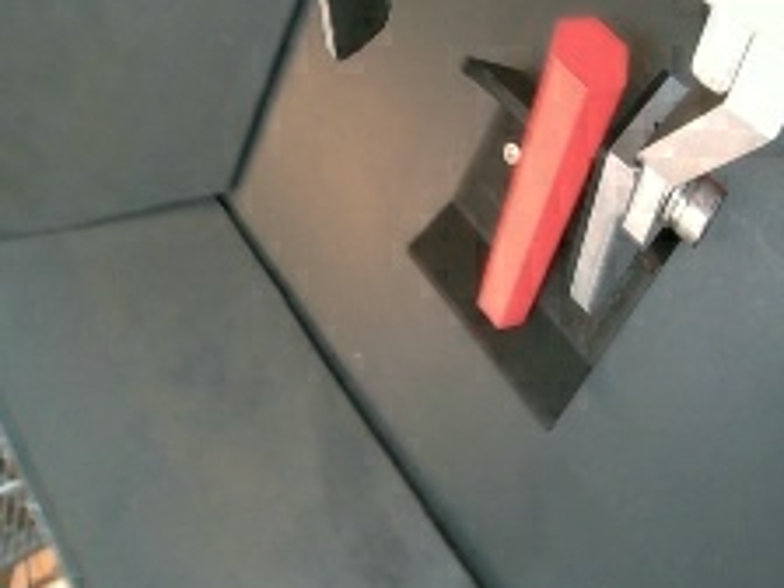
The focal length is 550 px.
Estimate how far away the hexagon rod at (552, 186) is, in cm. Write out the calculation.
Physical size ~ 15.1 cm
Edges: (511, 328), (600, 22)
Size in the image = sqrt((600 - 511)**2 + (328 - 22)**2) = 319 px
Distance = focal length * physical size / size in the image = 550 * 15.1 / 319 = 26.0 cm
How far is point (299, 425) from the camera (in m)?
0.414
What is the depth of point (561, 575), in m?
0.357
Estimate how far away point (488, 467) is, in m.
0.377
